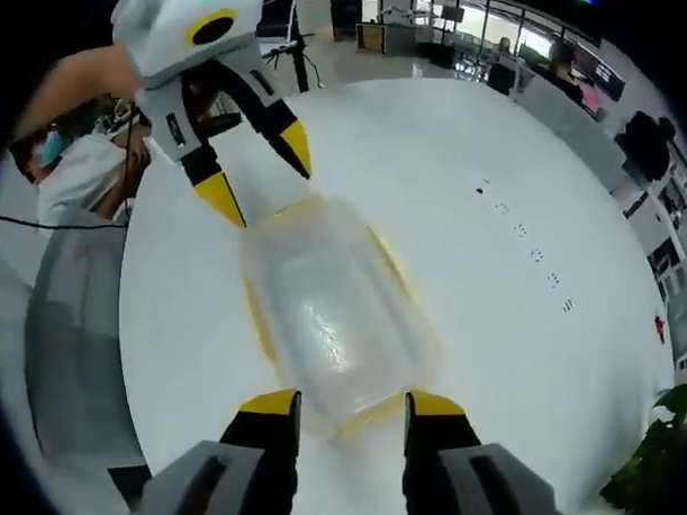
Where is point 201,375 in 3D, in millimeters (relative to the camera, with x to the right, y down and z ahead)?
(-152, 121, 196)

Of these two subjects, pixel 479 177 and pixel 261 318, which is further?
pixel 479 177

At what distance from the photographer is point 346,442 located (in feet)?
0.54

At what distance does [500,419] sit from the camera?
0.16m

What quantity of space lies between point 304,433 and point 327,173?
31.9 centimetres

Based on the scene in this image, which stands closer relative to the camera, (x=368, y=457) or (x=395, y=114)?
(x=368, y=457)

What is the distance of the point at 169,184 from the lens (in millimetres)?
367

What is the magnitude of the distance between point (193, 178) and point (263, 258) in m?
0.14

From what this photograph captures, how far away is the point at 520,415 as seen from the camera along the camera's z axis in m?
0.15

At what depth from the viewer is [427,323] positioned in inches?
8.48

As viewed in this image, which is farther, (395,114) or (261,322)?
(395,114)

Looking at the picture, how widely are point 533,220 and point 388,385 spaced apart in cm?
32.0

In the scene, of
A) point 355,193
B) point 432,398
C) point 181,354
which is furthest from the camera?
point 355,193

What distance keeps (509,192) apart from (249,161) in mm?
433

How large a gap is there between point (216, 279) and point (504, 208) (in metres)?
0.40

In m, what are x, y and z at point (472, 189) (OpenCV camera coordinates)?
(0.190, -0.105, 0.304)

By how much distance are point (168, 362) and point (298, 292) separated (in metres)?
0.18

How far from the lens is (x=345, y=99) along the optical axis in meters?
0.47

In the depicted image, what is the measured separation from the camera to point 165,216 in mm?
320

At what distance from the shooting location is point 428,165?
1.080 feet

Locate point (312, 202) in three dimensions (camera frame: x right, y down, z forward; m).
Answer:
(-0.040, -0.070, 0.297)

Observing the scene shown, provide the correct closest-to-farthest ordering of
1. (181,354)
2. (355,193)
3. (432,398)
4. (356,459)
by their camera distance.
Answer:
1. (432,398)
2. (356,459)
3. (181,354)
4. (355,193)

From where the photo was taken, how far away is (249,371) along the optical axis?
20.0cm
